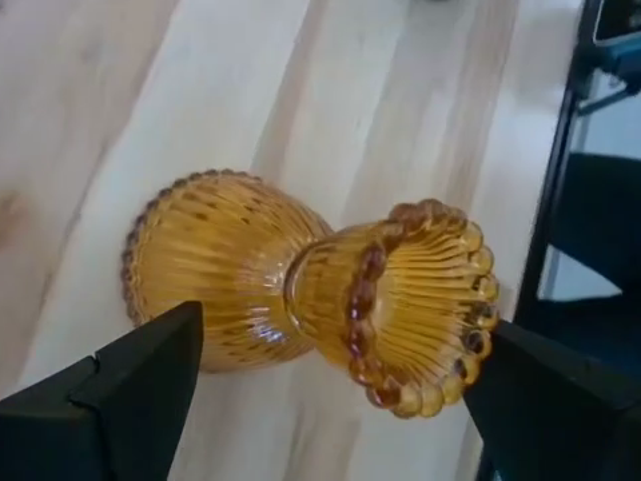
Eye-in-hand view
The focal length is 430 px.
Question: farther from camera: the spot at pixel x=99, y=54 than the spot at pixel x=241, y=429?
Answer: no

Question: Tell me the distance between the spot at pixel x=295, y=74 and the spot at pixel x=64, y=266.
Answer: 116 millimetres

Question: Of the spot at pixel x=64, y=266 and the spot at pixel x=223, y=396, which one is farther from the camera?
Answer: the spot at pixel x=223, y=396

